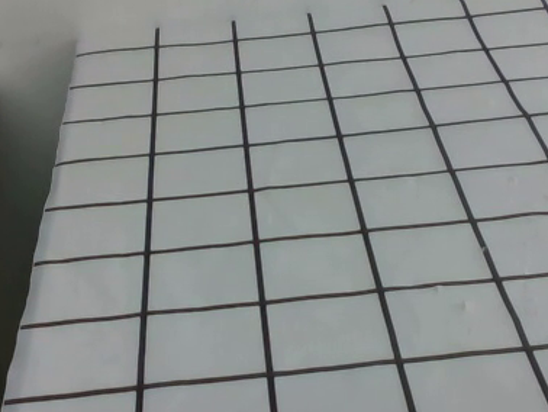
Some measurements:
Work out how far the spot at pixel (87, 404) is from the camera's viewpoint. about 33.9 centimeters
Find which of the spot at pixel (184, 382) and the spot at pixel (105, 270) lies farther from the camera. the spot at pixel (105, 270)
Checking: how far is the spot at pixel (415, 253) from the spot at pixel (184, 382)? about 12.5 centimeters
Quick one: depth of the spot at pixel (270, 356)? about 35.3 centimeters
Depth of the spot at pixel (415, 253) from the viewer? about 40.1 centimeters
